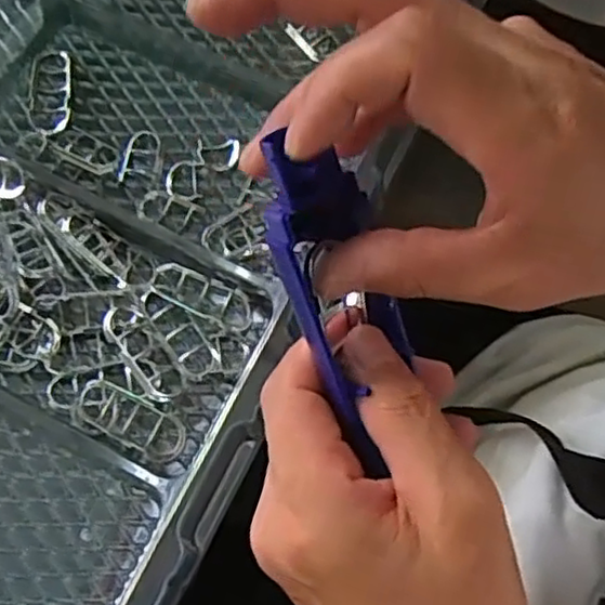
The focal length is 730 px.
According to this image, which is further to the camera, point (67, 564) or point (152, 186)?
point (152, 186)

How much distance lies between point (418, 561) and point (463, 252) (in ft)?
0.307

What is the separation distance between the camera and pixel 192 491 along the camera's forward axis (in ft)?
1.024

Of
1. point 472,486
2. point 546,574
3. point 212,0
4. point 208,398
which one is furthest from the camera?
point 208,398

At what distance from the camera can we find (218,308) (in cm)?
36.9

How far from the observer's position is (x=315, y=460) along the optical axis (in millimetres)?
230

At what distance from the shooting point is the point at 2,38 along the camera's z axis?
0.411 meters

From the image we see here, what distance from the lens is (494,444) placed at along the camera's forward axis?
1.318 feet

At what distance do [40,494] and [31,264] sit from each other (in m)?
0.110

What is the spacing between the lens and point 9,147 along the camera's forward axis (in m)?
0.385

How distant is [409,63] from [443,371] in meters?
0.131

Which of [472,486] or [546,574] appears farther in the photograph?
[546,574]

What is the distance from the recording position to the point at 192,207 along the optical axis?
1.248ft

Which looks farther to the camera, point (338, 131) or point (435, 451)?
point (435, 451)

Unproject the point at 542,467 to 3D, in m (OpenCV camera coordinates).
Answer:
(0.110, 0.076, 0.350)

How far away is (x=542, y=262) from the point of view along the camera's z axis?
0.223 m

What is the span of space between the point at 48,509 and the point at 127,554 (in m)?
0.042

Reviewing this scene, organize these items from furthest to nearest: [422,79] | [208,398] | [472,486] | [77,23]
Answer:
[77,23] > [208,398] > [472,486] > [422,79]

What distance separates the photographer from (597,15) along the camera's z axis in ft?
3.166

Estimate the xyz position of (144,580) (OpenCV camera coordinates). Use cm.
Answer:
(-6.5, 11.5, 30.2)

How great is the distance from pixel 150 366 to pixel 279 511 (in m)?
0.142

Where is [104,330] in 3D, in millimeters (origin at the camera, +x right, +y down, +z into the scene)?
(-95, 13, 347)
